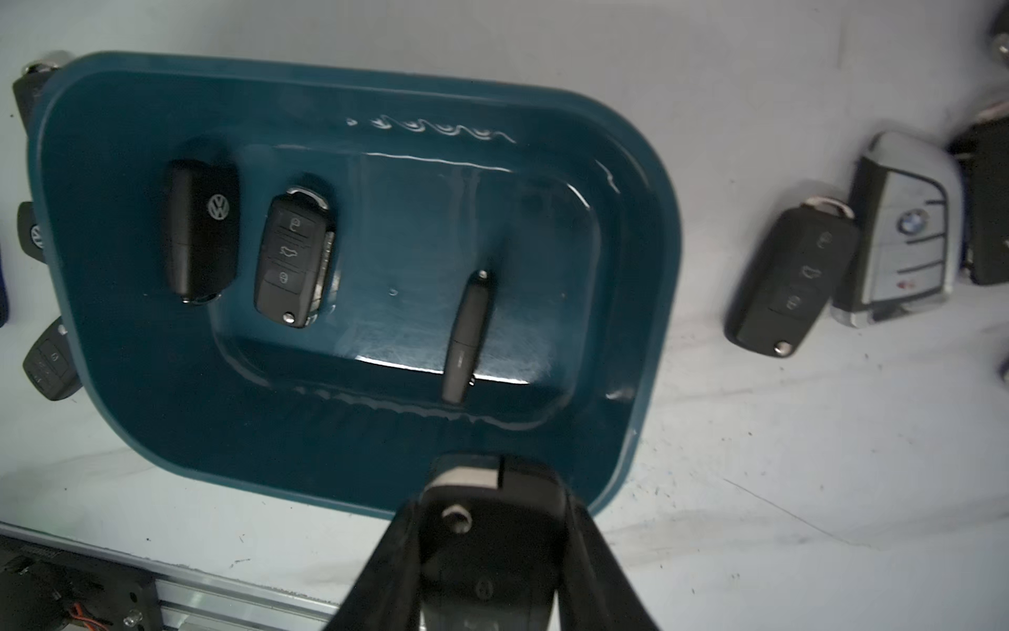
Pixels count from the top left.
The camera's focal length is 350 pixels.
> The silver-and-black fob at column 901, row 230 is how far from the silver end cap at column 469, row 479? No need to be exact.
~21 centimeters
> From the camera's point of view, is the silver-and-black fob at column 901, row 230 or the silver end cap at column 469, row 479 farther away?
I think the silver-and-black fob.
> What would the black three-button key at column 295, row 256 measure tip to tip? No need to be exact.
Around 6 centimeters, longest side.
> Width across the black three-button key at column 295, row 256, please. No need to be exact.
Somewhere near 3 centimeters.
